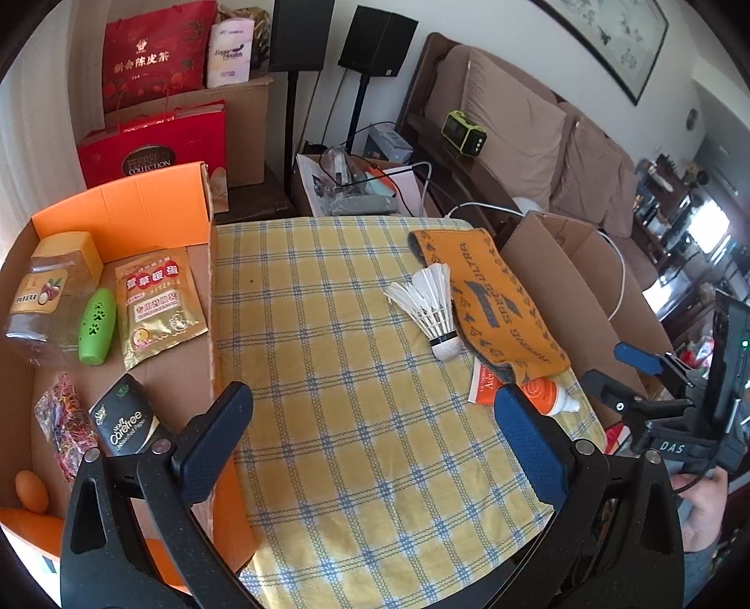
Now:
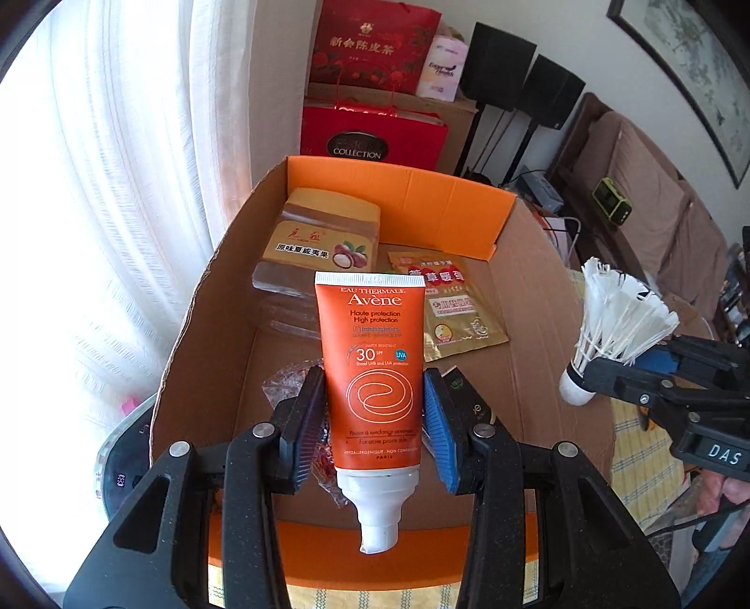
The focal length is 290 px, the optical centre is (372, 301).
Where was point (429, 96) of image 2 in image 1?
[221, 84]
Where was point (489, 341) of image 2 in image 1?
[186, 335]
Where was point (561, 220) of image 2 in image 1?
[409, 168]
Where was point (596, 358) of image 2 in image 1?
moved
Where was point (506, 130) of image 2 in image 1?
[340, 91]
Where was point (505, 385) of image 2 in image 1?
[205, 383]
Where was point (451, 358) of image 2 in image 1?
[145, 361]
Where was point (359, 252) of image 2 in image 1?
[55, 286]
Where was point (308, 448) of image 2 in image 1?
on the gripper
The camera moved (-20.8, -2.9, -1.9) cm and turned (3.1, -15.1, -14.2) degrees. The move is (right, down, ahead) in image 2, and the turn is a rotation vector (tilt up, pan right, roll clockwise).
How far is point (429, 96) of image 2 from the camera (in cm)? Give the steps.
Match in image 1: (221, 84)
Lens distortion: too large to triangulate
Depth by eye ≈ 52.5 cm
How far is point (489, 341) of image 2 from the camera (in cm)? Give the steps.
Match in image 1: (186, 335)
Lens distortion: too large to triangulate
Depth by eye ≈ 25.3 cm
